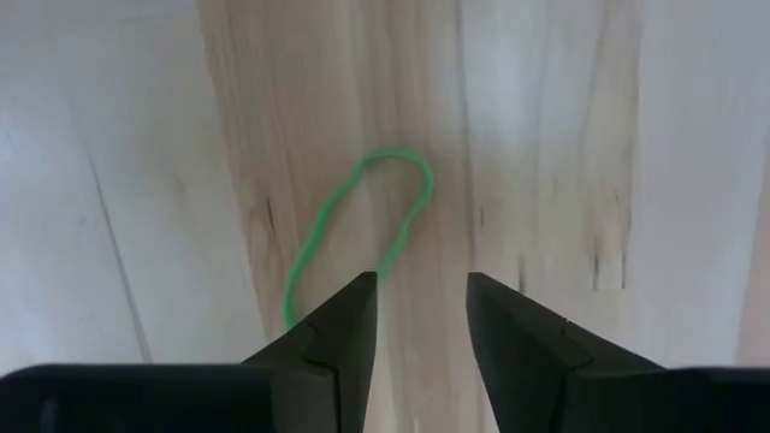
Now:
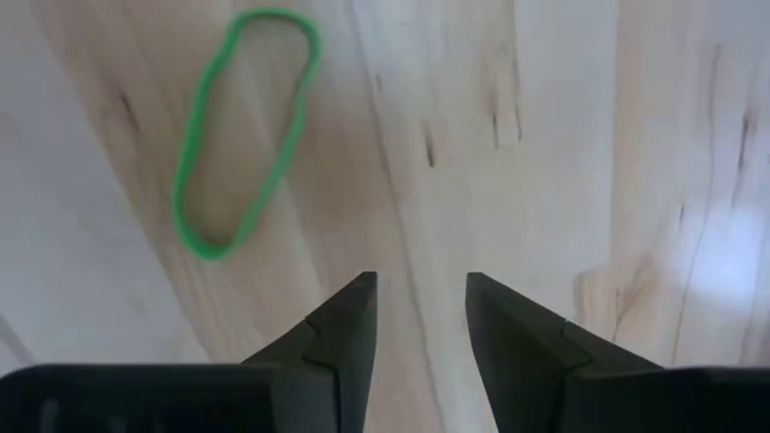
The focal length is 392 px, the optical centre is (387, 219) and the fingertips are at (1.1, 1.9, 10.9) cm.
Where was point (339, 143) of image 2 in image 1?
[435, 263]
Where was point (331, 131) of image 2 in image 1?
[430, 252]
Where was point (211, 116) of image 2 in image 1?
[329, 229]
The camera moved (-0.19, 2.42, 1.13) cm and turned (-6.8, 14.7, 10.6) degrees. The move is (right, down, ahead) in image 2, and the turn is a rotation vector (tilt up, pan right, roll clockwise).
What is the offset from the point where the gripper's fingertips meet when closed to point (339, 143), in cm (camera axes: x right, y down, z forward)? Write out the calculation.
In image 1: (435, 263)
Lens distortion: small
With the camera's turn undone = (435, 263) rotated by (6.8, -14.7, -10.6) degrees = (337, 216)
Parallax in y = 216 − 143 = 73 px
Pixels from centre = 216 − 219 = -3 px
Depth = (focal length × move down − pixels from centre × move ahead) / parallax = (392 × 2.42 − (-3) × 1.13) / 73 = (948.64 − (-3.39)) / 73 = 952.03 / 73 = 13.0 cm
Right of the camera = (x − centre x) × depth / focal length = (339 − 387) × 13.0 / 392 = -1.6 cm
Down from the camera = (y − centre y) × depth / focal length = (143 − 219) × 13.0 / 392 = -2.5 cm
Offset = (right, down, depth) − fingertips = (-1.6, -2.5, 13.0) − (1.1, 1.9, 10.9) = (-2.7, -4.4, 2.1) cm
Between the fingers? no
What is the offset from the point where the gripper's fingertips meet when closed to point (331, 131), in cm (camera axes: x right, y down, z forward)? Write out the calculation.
In image 1: (430, 252)
Lens distortion: small
With the camera's turn undone = (430, 252) rotated by (6.8, -14.7, -10.6) degrees = (330, 206)
Parallax in y = 206 − 131 = 75 px
Pixels from centre = 206 − 219 = -13 px
Depth = (focal length × move down − pixels from centre × move ahead) / parallax = (392 × 2.42 − (-13) × 1.13) / 75 = (948.64 − (-14.69)) / 75 = 963.33 / 75 = 12.8 cm
Right of the camera = (x − centre x) × depth / focal length = (331 − 387) × 12.8 / 392 = -1.8 cm
Down from the camera = (y − centre y) × depth / focal length = (131 − 219) × 12.8 / 392 = -2.9 cm
Offset = (right, down, depth) − fingertips = (-1.8, -2.9, 12.8) − (1.1, 1.9, 10.9) = (-2.9, -4.8, 1.9) cm
Between the fingers? no
